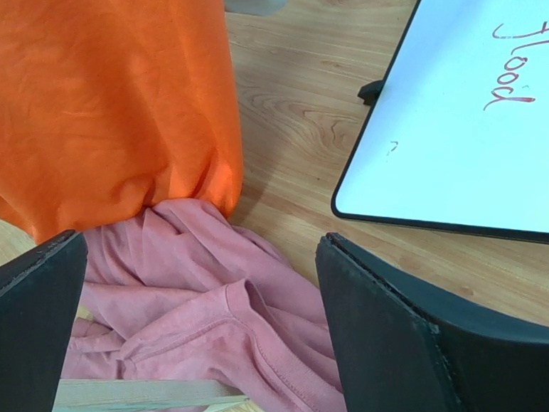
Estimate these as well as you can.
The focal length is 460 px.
> Q: distance between the salmon t-shirt near x=198, y=294 and point x=536, y=126? Roughly is fine. Answer in a sentence.
Going straight from the salmon t-shirt near x=198, y=294 to point x=536, y=126 covers 28 centimetres.
> Which has the larger depth value, the salmon t-shirt near x=198, y=294 or point x=536, y=126? Answer in a sentence.
Seen from the camera, of the salmon t-shirt near x=198, y=294 and point x=536, y=126 the further one is the salmon t-shirt near x=198, y=294.
> Which of these is closer to the viewer: point x=257, y=309 or point x=196, y=186? Answer in a sentence.
Between point x=257, y=309 and point x=196, y=186, the lens is nearest to point x=257, y=309.
> What's the depth to point x=449, y=247? Roughly is fine. Tell me briefly.
Point x=449, y=247 has a depth from the camera of 44 centimetres.
> What's the range from the camera to point x=109, y=198? Roughly is fine. Tell me briefly.
Measured from the camera, point x=109, y=198 is 45 centimetres away.
